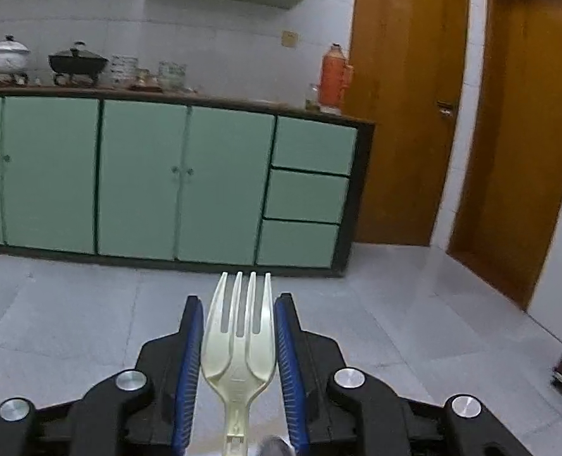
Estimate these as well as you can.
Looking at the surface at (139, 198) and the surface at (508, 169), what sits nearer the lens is the surface at (139, 198).
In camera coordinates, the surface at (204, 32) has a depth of 1.84 m.
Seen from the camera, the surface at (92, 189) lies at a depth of 1.48 m.
